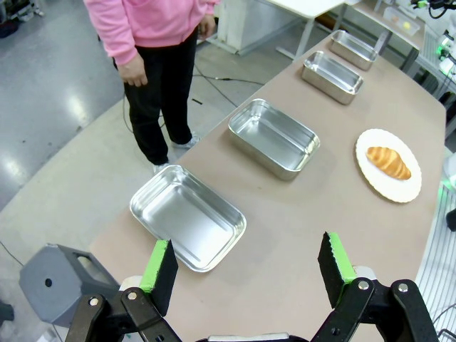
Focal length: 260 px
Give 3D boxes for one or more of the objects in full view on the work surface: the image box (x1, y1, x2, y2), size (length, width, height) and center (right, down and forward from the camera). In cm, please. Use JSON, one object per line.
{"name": "silver metal tray", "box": [130, 165, 247, 272], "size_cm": [18.4, 12.5, 4.9], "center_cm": [-7.2, 8.4, 45.2]}
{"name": "silver metal tray", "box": [229, 99, 320, 180], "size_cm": [18.4, 14.1, 5.5], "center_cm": [9.4, -7.0, 56.0]}

